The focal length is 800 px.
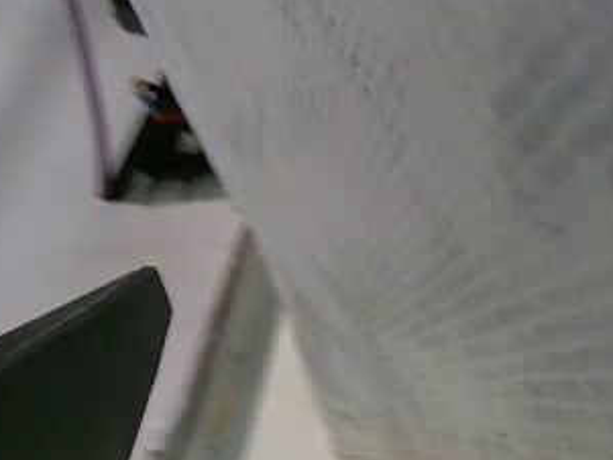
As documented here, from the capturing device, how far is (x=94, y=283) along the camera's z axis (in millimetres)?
509

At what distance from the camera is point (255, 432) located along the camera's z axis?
0.397m

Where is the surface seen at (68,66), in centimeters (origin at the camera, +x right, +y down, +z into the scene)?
(-19.6, -13.7, 69.6)

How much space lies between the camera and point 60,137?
63.3 centimetres

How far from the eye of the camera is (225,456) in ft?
1.315

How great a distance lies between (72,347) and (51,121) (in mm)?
569

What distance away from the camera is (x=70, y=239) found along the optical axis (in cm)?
54.7

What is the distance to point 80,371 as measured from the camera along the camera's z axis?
119 mm

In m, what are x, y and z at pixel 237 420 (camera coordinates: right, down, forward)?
(-0.033, 0.095, 0.411)

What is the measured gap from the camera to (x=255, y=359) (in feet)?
1.409

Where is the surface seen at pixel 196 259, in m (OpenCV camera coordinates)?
(-0.063, 0.017, 0.488)

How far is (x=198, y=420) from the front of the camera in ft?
1.390

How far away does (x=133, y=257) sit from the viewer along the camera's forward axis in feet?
1.678
